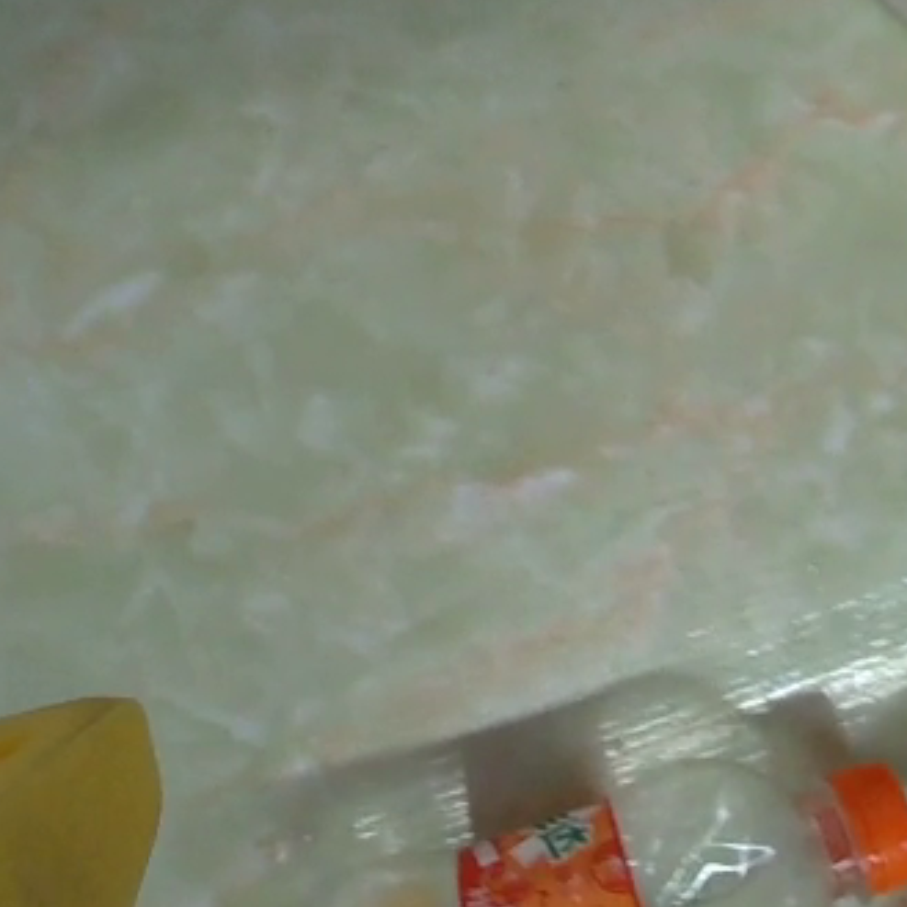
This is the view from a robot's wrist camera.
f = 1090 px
[request] If the orange cap located at (869, 792) is dragged toward the bottle located at (685, 894), which side of the orange cap located at (869, 792) trails, right or left?
Options: left | right
[reply] right
[request] If the camera were centred on the orange cap located at (869, 792) and should pan to centre the bottle located at (685, 894), which pan direction would be an error, left or right?
Options: left | right
[reply] right
